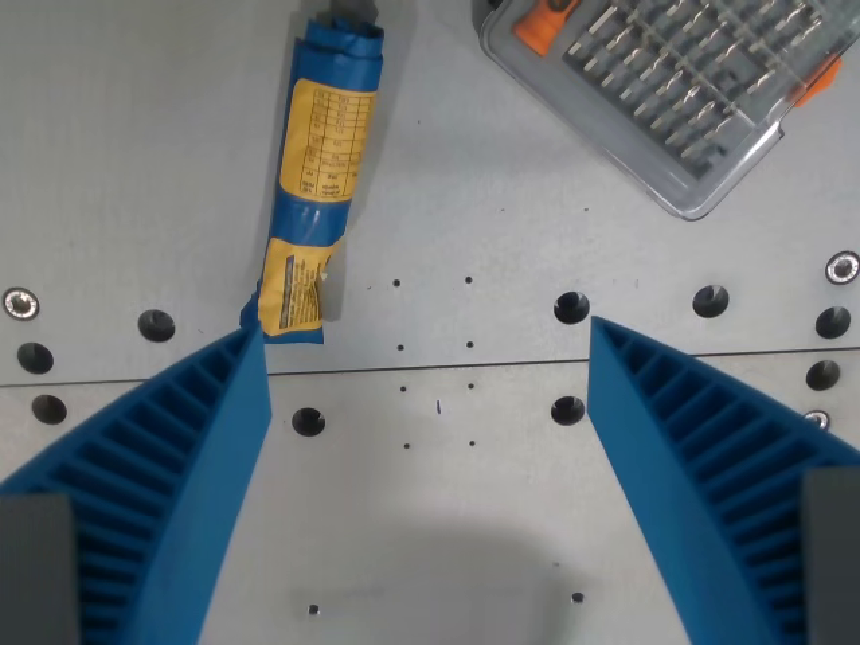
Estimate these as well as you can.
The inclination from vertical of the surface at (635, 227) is 90°.
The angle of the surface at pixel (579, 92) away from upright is 74°.
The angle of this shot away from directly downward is 26°.
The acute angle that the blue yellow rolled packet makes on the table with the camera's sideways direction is 76°.
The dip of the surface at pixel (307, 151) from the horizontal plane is 24°.
